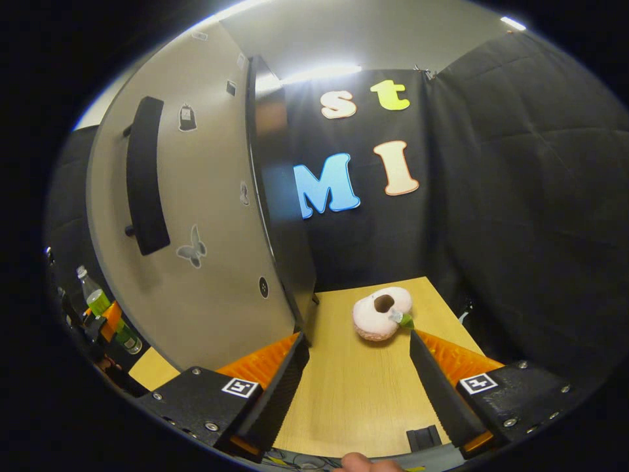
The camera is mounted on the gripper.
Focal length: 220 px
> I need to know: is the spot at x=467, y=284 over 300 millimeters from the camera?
yes
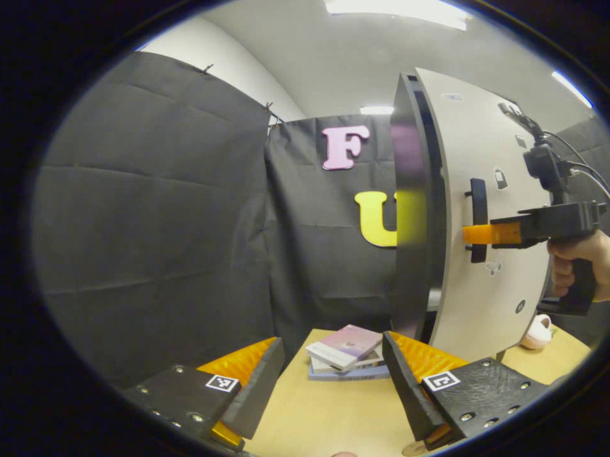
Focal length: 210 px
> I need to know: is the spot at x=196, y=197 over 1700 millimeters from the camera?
no
